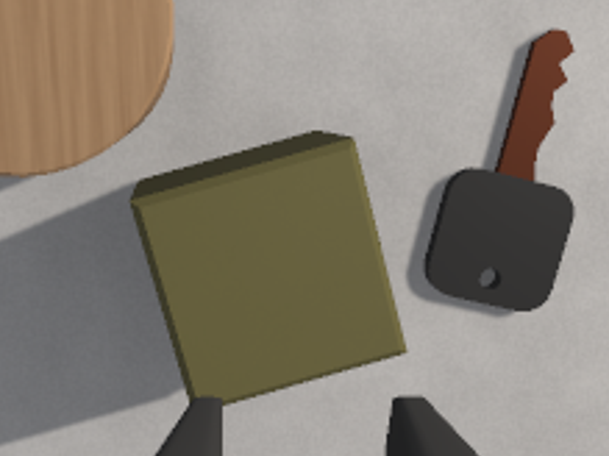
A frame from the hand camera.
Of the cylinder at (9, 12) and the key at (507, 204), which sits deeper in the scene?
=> key
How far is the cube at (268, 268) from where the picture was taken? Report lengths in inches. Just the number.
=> 4.5
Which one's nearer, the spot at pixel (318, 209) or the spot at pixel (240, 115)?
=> spot at pixel (318, 209)
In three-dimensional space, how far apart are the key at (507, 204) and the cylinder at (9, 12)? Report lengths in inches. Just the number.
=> 3.7
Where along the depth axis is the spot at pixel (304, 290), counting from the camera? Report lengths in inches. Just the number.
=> 4.6
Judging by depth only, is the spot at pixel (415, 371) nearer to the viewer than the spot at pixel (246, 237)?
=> No.
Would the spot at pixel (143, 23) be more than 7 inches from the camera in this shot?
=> No.
